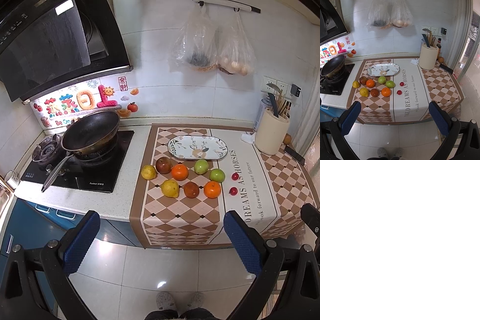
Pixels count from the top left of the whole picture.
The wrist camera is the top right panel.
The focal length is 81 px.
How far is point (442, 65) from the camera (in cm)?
70.5
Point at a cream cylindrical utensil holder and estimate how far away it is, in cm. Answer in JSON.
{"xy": [428, 58], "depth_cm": 60.3}
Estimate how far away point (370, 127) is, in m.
1.026
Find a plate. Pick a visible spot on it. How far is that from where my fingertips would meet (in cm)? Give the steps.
Where the fingertips would meet: pixel (395, 100), depth ≈ 12.9 cm
Plate: pixel (395, 68), depth ≈ 69.6 cm
Ahead = object depth - fingertip depth = 69.6 - 12.9 = 56.7 cm
Right of the fingertips ≈ 0.5 cm
Down from the fingertips ≈ -12.1 cm
Straight-line distance = √(ahead² + right² + down²) = √(56.7² + 0.5² + (-12.1)²) = 58.0 cm
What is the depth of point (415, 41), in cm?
71.7
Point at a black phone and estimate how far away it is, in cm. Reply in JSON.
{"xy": [446, 68], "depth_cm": 67.4}
